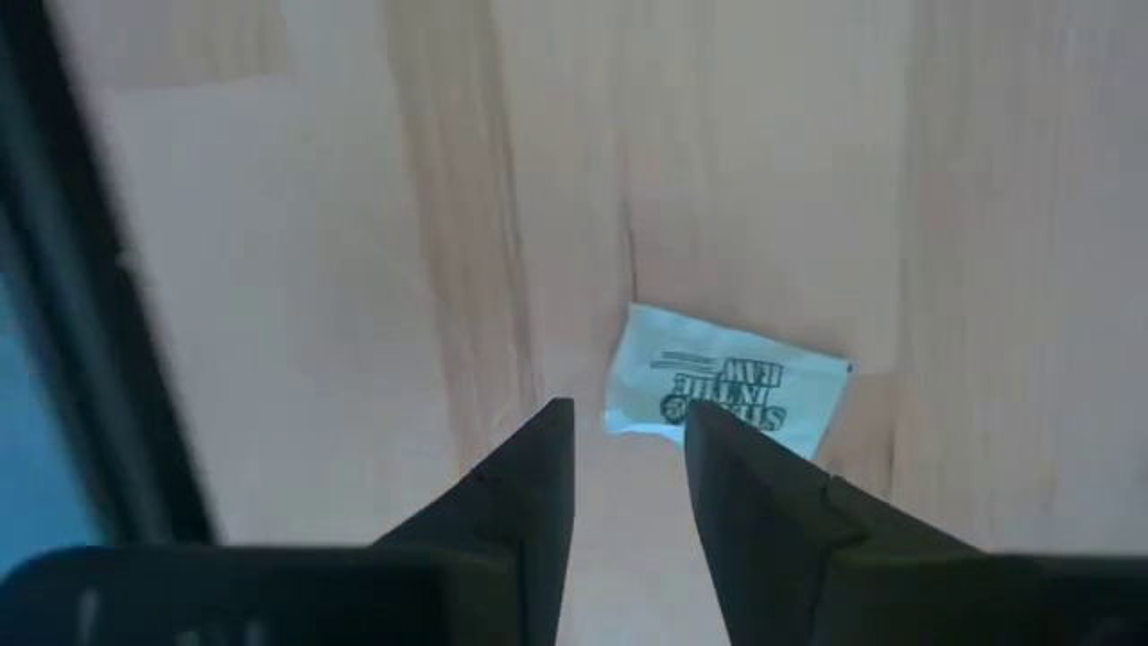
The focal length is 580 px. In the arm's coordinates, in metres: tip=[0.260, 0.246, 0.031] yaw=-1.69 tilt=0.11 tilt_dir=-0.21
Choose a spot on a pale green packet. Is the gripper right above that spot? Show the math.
Pale green packet: pixel (687, 359)
Spot straight below the gripper: (618, 368)
Error right in the image ≈ 0.017 m
Error up in the image ≈ 0.003 m
Image right, in the arm's axes = (cos(yaw), sin(yaw)) = (cos(-1.69), sin(-1.69)) = (-0.119, -0.993)
Image up, in the arm's axes = (-sin(yaw), cos(yaw)) = (0.993, -0.119)
Move = error right × image right + error up × image up = 0.017 × (-0.119, -0.993) + 0.003 × (0.993, -0.119) = (0.001, -0.017) m
Goal = tip + move = (0.260, 0.246) + (0.001, -0.017) = (0.261, 0.229) m
Distance to move = √(0.001² + (-0.017)²) = 0.017 m
Lined up (within 0.02 m)? 0.017 < 0.02, so yes
